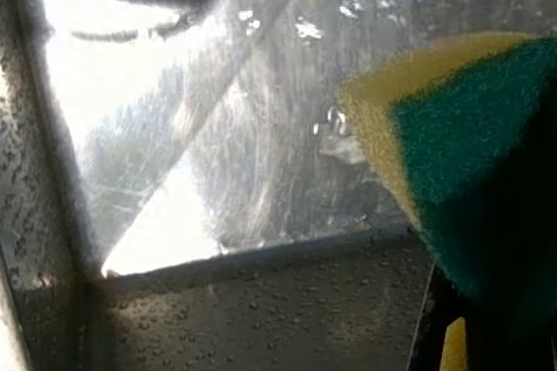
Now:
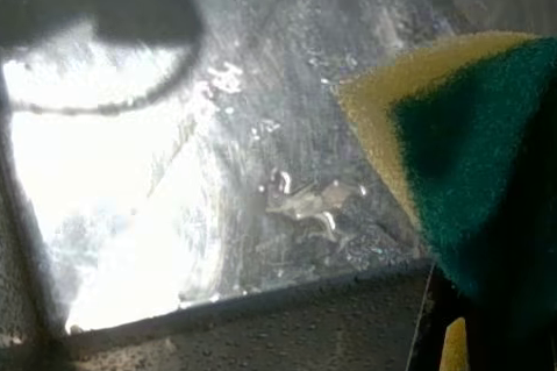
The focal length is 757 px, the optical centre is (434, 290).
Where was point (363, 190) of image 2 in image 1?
hidden
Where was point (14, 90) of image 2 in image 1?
[51, 6]
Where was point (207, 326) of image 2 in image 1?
[252, 275]
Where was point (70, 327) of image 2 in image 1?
[106, 270]
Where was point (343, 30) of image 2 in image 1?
out of view
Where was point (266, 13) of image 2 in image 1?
out of view
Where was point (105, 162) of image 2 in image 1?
[149, 91]
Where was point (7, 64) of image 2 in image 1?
out of view
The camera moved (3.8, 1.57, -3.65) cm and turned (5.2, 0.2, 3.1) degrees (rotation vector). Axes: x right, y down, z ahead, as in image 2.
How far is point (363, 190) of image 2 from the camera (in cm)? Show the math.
Match in image 1: hidden, so can't triangulate
Depth ≈ 55.8 cm
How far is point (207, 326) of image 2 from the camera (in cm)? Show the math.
Match in image 1: (252, 275)
Lens distortion: small
With the camera's turn undone = (252, 275) rotated by (-5.2, -0.2, -3.1) degrees = (250, 354)
Parallax in x = 250 − 207 = 43 px
Pixels from centre = 250 − 434 = -184 px
Depth = (focal length × move right − pixels from centre × move ahead) ÷ parallax = (757 × 3.8 − (-184) × (-3.65)) ÷ 43 = (2876.6 − 671.6) ÷ 43 = 2205 ÷ 43 = 51.3 cm
